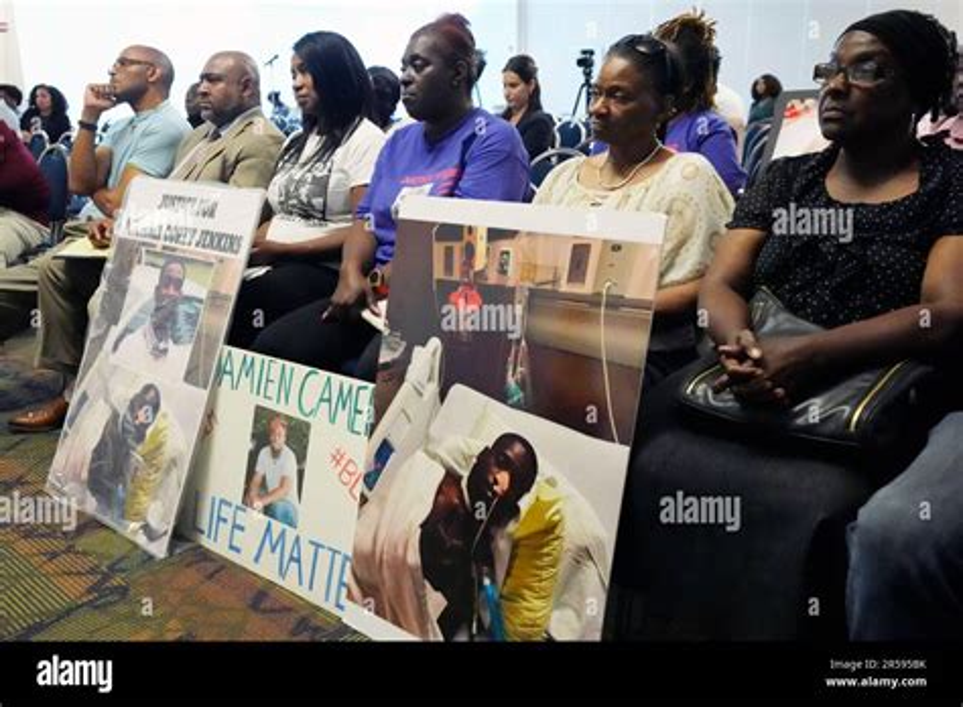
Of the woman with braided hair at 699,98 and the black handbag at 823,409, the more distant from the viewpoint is the woman with braided hair.
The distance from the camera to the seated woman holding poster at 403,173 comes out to 3.30 metres.
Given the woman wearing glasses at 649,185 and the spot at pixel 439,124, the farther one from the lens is the spot at pixel 439,124.
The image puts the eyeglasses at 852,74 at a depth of 2.51 metres.
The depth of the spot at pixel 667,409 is 2.54 metres.
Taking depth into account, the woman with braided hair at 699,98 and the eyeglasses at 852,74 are 1.20 metres apart.
